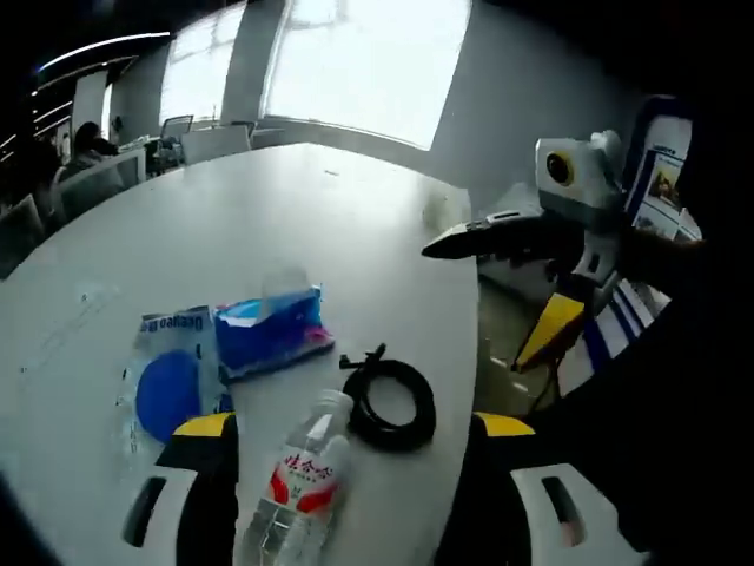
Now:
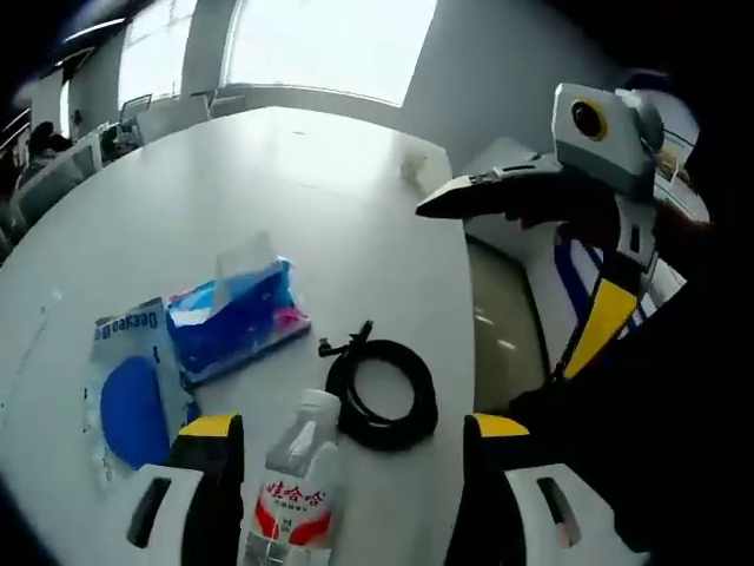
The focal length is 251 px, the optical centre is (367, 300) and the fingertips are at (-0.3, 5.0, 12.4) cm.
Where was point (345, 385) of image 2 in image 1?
[359, 396]
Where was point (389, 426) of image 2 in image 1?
[394, 430]
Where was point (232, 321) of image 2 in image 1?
[269, 333]
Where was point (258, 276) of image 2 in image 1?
[294, 298]
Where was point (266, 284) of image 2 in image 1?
[300, 306]
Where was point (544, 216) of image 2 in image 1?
[531, 255]
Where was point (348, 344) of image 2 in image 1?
[364, 361]
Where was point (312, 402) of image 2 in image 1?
[331, 400]
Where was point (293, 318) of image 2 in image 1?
[321, 336]
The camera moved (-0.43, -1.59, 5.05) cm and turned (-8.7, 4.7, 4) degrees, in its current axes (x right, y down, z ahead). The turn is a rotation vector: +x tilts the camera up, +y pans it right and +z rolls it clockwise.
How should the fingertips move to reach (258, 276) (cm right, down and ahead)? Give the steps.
Same point in image 1: (294, 298)
Lens distortion: too large to triangulate
Depth by eye ≈ 22.1 cm
Right of the camera ≈ -10.2 cm
Down from the camera ≈ -2.3 cm
From the fingertips = (right, down, depth) − fingertips = (-10.2, -2.3, 22.1) − (-0.3, 5.0, 12.4) = (-9.9, -7.3, 9.7) cm
Is that point where the fingertips would close? no
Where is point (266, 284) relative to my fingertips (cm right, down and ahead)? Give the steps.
Same point in image 1: (300, 306)
Lens distortion: small
Without the rotation = (300, 306) rotated by (8.7, -4.7, -4) degrees = (276, 273)
Parallax in y = 273 − 284 = -11 px
Pixels from centre = 273 − 300 = -27 px
Depth = (focal length × move down − pixels from centre × move ahead) ÷ parallax = (251 × (-1.59) − (-27) × 5.05) ÷ (-11) = (-399.09 − (-136.35)) ÷ (-11) = -262.74 ÷ (-11) = 23.9 cm
Right of the camera ≈ -10.1 cm
Down from the camera ≈ -1.6 cm
From the fingertips = (right, down, depth) − fingertips = (-10.1, -1.6, 23.9) − (-0.3, 5.0, 12.4) = (-9.8, -6.6, 11.5) cm
Is that point where the fingertips would close? no
